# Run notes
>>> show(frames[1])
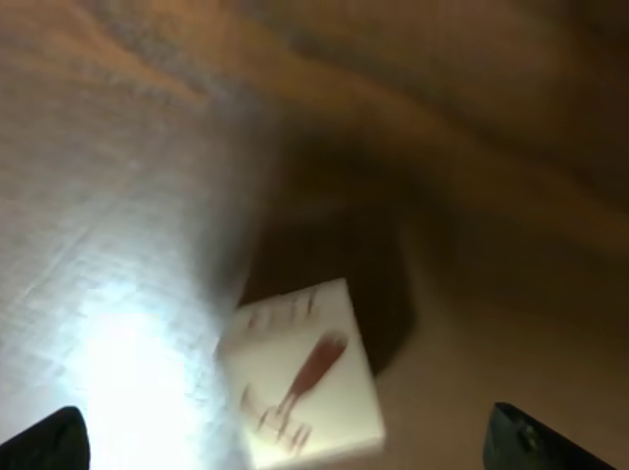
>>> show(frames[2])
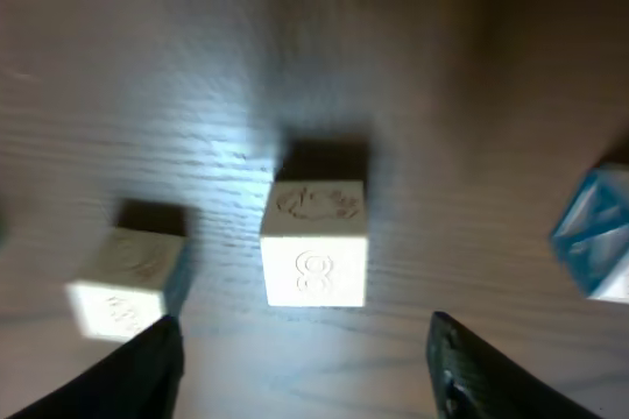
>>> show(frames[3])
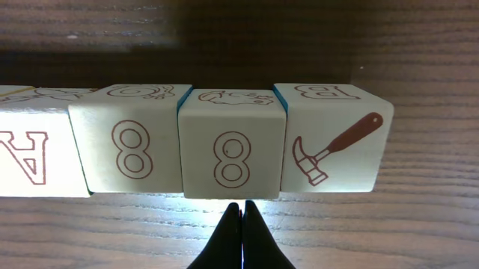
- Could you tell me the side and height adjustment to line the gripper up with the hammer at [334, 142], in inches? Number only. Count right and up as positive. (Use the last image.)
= 1.1, 1.5
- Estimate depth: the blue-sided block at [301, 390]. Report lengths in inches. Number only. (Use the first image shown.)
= 4.0
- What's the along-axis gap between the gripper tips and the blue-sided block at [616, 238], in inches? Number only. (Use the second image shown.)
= 0.8
